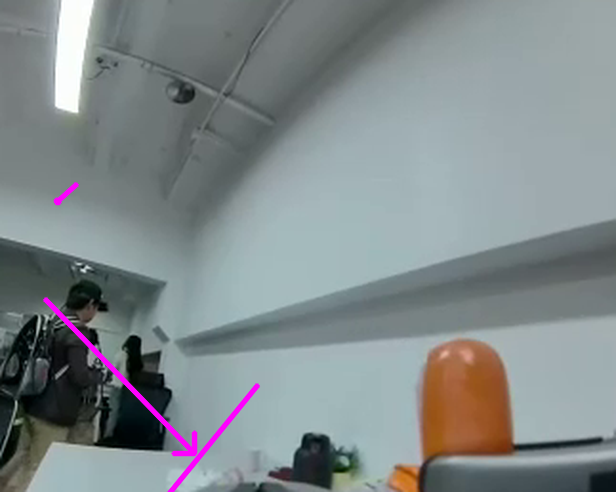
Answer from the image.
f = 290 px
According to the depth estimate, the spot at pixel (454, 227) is 83.8 cm from the camera.
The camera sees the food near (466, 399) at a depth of 10.8 cm.
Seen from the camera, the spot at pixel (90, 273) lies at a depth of 387.4 cm.
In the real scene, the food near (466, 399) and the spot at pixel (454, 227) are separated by 81.8 cm, point to point.
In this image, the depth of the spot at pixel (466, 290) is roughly 87.8 cm.
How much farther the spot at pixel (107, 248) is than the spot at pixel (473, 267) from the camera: 159.4 cm.
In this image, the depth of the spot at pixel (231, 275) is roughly 185.6 cm.
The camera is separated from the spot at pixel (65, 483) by 39.2 cm.
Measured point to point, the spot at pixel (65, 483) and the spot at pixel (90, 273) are 451.4 cm apart.
